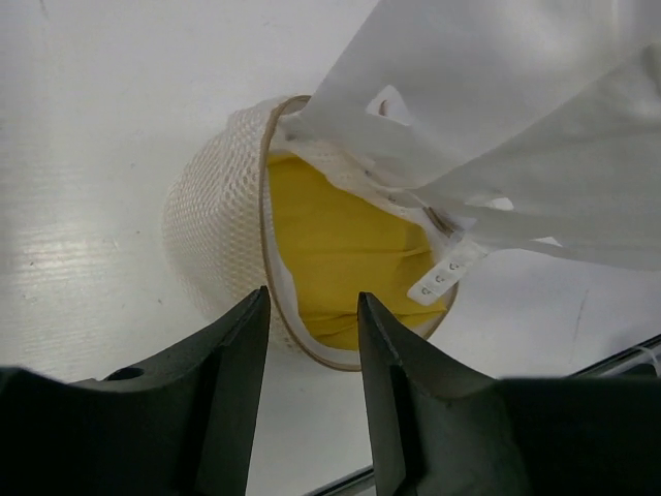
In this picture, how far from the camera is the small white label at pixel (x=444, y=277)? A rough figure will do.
~24 centimeters

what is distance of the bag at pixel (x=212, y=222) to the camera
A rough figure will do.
~21 centimeters

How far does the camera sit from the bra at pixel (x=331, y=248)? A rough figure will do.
~28 centimeters

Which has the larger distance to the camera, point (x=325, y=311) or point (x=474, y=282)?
point (x=474, y=282)

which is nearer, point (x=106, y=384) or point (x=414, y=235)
point (x=106, y=384)

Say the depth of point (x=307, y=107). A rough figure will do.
~19 centimeters

